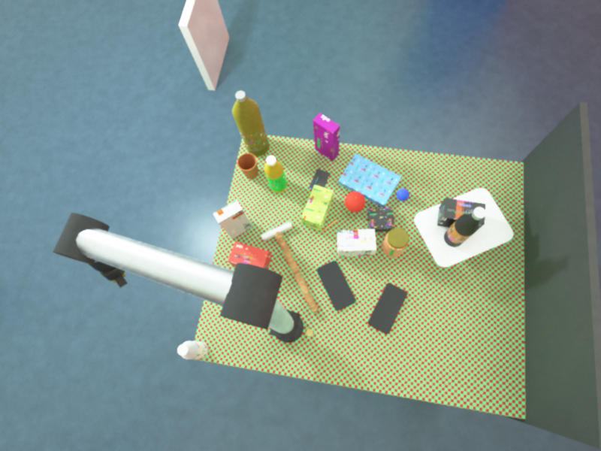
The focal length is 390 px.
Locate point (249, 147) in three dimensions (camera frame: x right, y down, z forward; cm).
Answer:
(-18.7, -28.3, 143.4)

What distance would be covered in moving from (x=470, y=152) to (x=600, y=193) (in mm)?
735

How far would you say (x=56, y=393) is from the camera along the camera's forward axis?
2.104 m

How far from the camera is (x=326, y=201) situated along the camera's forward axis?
4.381 feet

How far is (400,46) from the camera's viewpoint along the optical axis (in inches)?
104.25

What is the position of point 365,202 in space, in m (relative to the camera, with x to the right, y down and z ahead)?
(0.223, -0.079, 1.354)

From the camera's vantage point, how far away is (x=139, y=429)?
6.620ft

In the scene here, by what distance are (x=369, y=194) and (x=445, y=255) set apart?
12.87 inches

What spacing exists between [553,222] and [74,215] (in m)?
1.225

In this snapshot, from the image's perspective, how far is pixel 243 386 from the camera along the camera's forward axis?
6.711 ft

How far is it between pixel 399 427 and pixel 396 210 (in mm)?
1192

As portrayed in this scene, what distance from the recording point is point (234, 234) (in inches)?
53.70

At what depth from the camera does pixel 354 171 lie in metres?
1.409

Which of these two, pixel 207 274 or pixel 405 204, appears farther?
pixel 405 204

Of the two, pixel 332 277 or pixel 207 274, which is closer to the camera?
pixel 207 274

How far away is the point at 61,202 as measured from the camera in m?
2.465

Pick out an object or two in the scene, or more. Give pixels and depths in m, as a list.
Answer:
- jar [395, 242]: 1.219 m
- card [319, 179]: 1.436 m
- box [356, 243]: 1.273 m
- phone [336, 286]: 1.302 m
